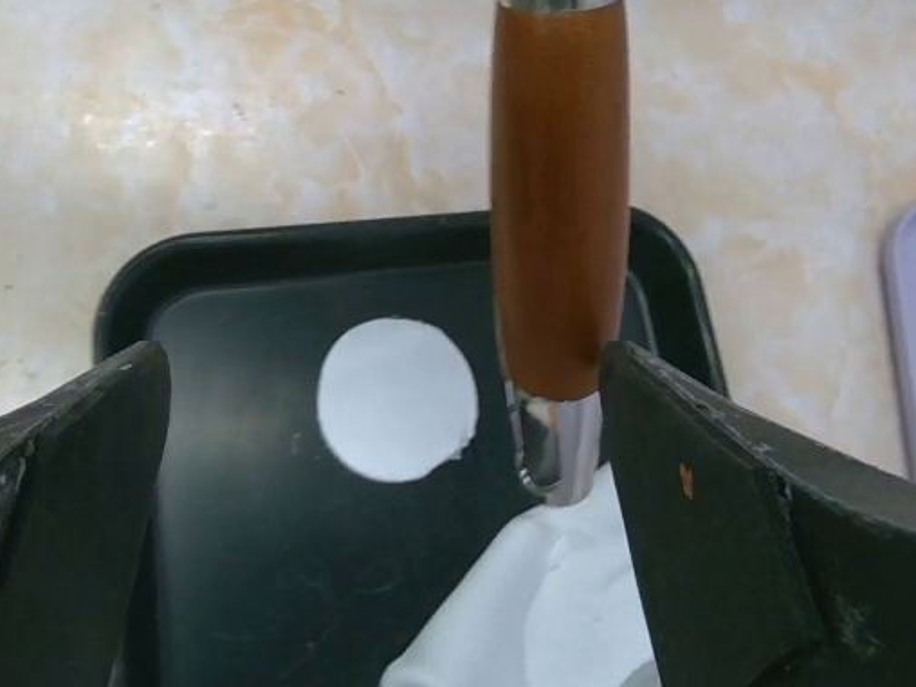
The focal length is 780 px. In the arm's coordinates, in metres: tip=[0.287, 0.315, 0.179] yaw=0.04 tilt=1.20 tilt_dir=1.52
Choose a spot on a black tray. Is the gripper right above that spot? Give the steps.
Black tray: pixel (307, 559)
Where the gripper would land: (305, 442)
Offset right in the picture ≈ 0.002 m
Offset up in the picture ≈ -0.043 m
Picture right, in the arm's axes = (cos(yaw), sin(yaw)) = (cos(0.04), sin(0.04)) = (0.999, 0.040)
Picture up, in the arm's axes = (-sin(yaw), cos(yaw)) = (-0.040, 0.999)
Move = offset right × picture right + offset up × picture up = 0.002 × (0.999, 0.040) + (-0.043) × (-0.040, 0.999) = (0.004, -0.043) m
New position = tip + move = (0.287, 0.315) + (0.004, -0.043) = (0.291, 0.272) m
Length of the move = √(0.004² + (-0.043)²) = 0.043 m
Lined up (within 0.02 m)? 0.043 ≥ 0.02, so no
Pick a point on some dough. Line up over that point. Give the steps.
Dough: pixel (397, 399)
Where the gripper would land: (305, 442)
Offset right in the picture ≈ 0.035 m
Offset up in the picture ≈ 0.017 m
Picture right, in the arm's axes = (cos(yaw), sin(yaw)) = (cos(0.04), sin(0.04)) = (0.999, 0.040)
Picture up, in the arm's axes = (-sin(yaw), cos(yaw)) = (-0.040, 0.999)
Move = offset right × picture right + offset up × picture up = 0.035 × (0.999, 0.040) + 0.017 × (-0.040, 0.999) = (0.034, 0.018) m
New position = tip + move = (0.287, 0.315) + (0.034, 0.018) = (0.321, 0.333) m
Length of the move = √(0.034² + 0.018²) = 0.038 m
Lined up before the move (within 0.02 m)? 0.038 ≥ 0.02, so no
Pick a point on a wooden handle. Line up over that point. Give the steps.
Wooden handle: pixel (556, 51)
Where the gripper would land: (305, 442)
Offset right in the picture ≈ 0.016 m
Offset up in the picture ≈ 0.039 m
Picture right, in the arm's axes = (cos(yaw), sin(yaw)) = (cos(0.04), sin(0.04)) = (0.999, 0.040)
Picture up, in the arm's axes = (-sin(yaw), cos(yaw)) = (-0.040, 0.999)
Move = offset right × picture right + offset up × picture up = 0.016 × (0.999, 0.040) + 0.039 × (-0.040, 0.999) = (0.014, 0.040) m
New position = tip + move = (0.287, 0.315) + (0.014, 0.040) = (0.301, 0.355) m
Length of the move = √(0.014² + 0.040²) = 0.042 m
Lined up before the move (within 0.02 m)? 0.042 ≥ 0.02, so no
